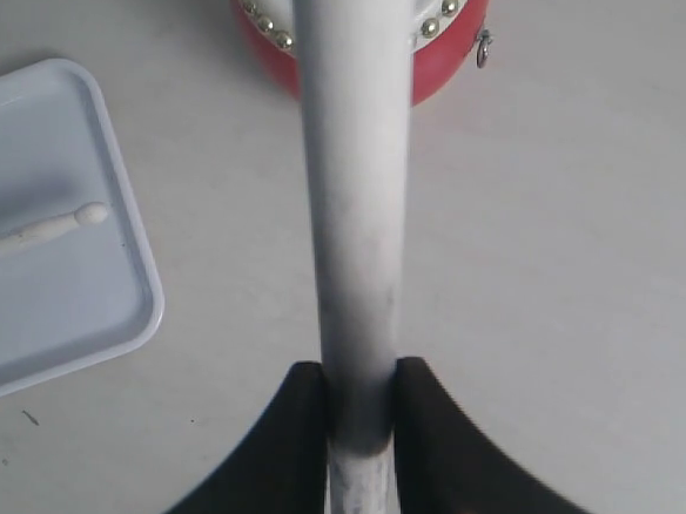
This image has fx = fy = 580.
Q1. please estimate depth for the tray at (44, 303)
Report lengths in centimetres.
A1. 37.8 centimeters

Q2. Distance of the drum at (444, 73) from camera < 10 centimeters? Yes or no?
A2. No

Q3. Between the point at (231, 458) and the point at (466, 29), which is at greater depth?
A3. The point at (466, 29)

Q4. What's the depth to the point at (269, 489) in centimetres?
A4. 7.4 centimeters

